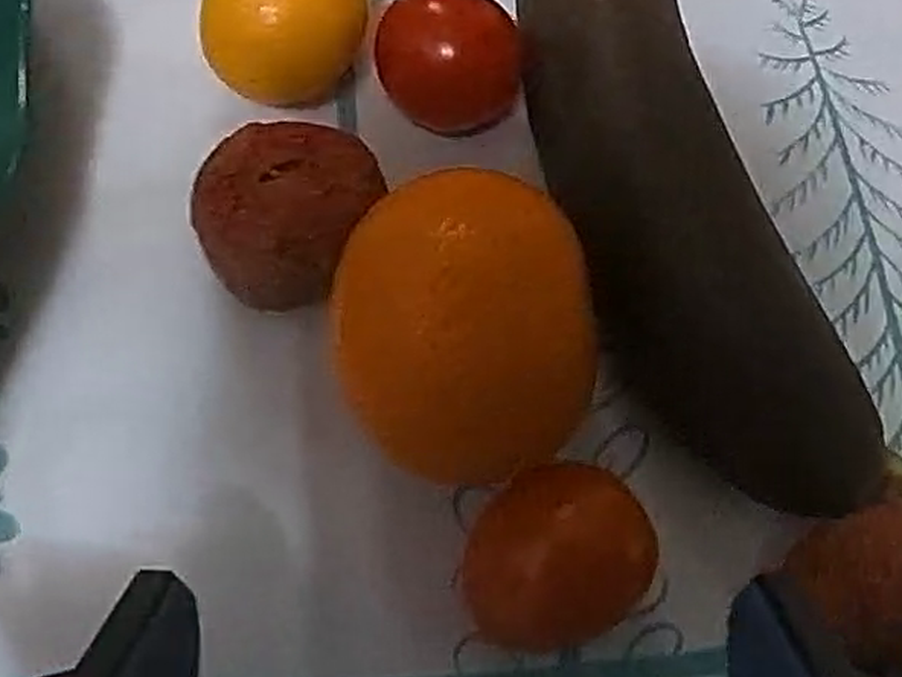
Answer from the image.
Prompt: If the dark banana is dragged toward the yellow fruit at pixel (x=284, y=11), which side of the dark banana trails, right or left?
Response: right

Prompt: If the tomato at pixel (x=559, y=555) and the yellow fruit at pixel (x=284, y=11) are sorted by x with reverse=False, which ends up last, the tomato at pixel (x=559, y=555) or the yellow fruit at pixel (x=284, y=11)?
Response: the tomato

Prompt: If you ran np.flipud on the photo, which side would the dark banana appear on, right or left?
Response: right

